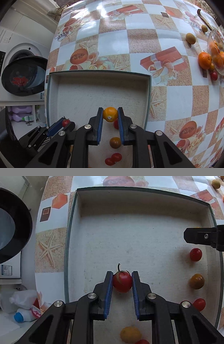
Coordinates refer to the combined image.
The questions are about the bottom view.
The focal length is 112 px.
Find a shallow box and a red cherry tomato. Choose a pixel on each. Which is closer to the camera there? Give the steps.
Shallow box: pixel (140, 230), depth ≈ 14.9 cm
Red cherry tomato: pixel (122, 282), depth ≈ 10.9 cm
Depths: 10.9 < 14.9
Answer: red cherry tomato
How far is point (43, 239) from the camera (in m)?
0.139
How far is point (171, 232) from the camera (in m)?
0.153
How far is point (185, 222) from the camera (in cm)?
16.1
